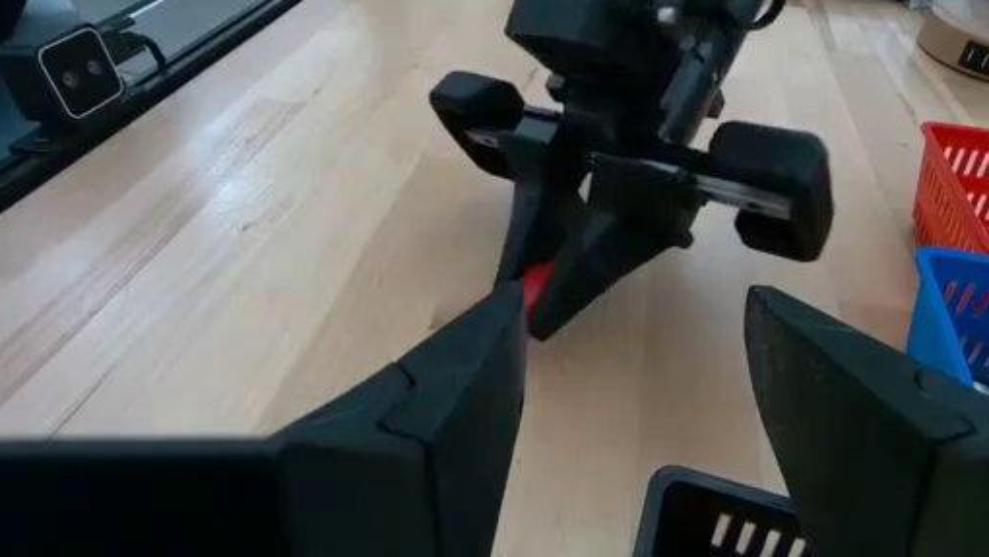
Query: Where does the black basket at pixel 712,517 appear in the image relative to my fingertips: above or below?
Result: The black basket at pixel 712,517 appears below the fingertips in the image.
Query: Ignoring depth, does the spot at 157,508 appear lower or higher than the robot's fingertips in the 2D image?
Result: In the 2D image, the spot at 157,508 appears lower than the robot's fingertips.
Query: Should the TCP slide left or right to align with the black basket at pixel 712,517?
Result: Going by the photo, right.
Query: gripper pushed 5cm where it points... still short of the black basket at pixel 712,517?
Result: nope
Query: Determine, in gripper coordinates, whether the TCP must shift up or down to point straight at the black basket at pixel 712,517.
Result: Go down.
